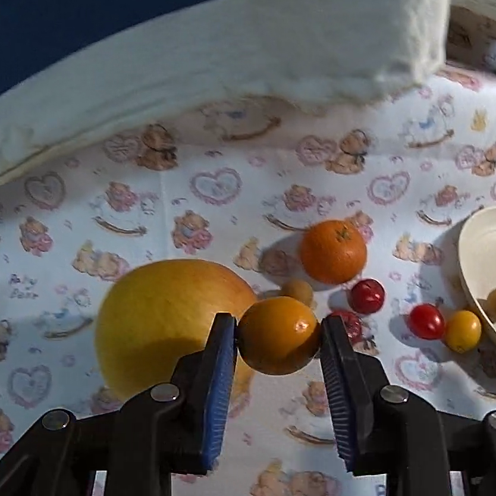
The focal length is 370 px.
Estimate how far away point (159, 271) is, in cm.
16.4
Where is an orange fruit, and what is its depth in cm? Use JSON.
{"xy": [333, 253], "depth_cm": 25.3}
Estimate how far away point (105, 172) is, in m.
0.239
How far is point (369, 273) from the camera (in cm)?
28.5
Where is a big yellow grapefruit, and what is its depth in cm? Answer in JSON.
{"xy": [155, 317], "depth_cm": 14.8}
